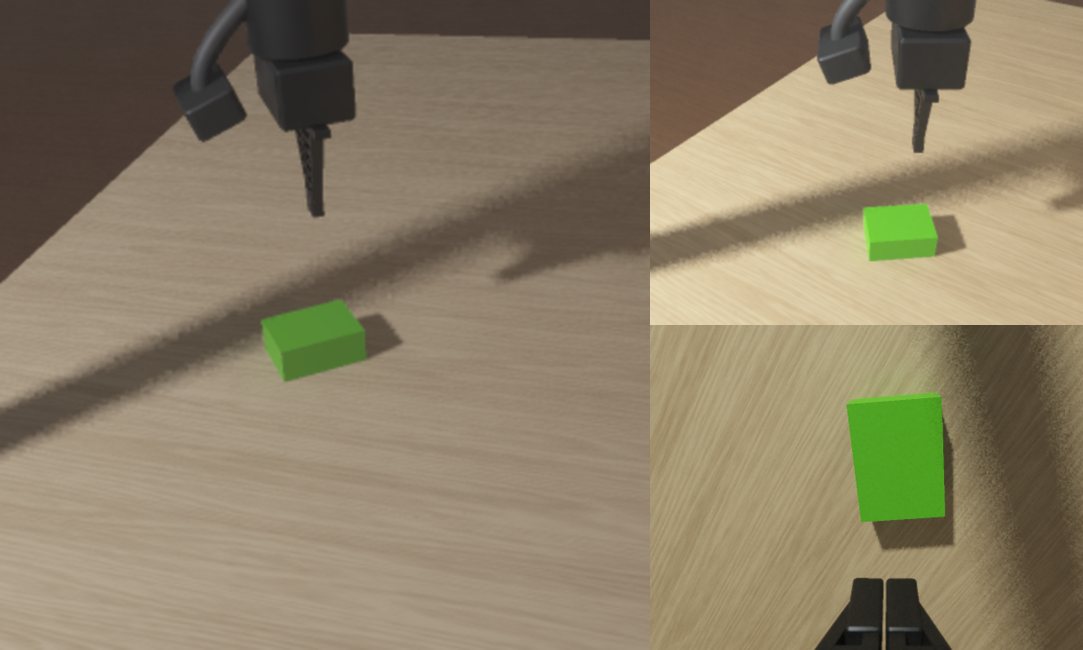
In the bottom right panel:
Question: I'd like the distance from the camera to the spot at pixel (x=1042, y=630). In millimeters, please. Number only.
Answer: 248

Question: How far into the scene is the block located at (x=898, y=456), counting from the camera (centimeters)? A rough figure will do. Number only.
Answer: 18

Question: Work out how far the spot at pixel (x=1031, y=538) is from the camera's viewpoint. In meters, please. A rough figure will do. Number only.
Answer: 0.22

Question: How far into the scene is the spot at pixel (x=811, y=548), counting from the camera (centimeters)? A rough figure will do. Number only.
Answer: 24

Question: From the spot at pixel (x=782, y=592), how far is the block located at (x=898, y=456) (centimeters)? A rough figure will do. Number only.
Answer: 14

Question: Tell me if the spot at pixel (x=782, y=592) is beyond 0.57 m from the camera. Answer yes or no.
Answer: No

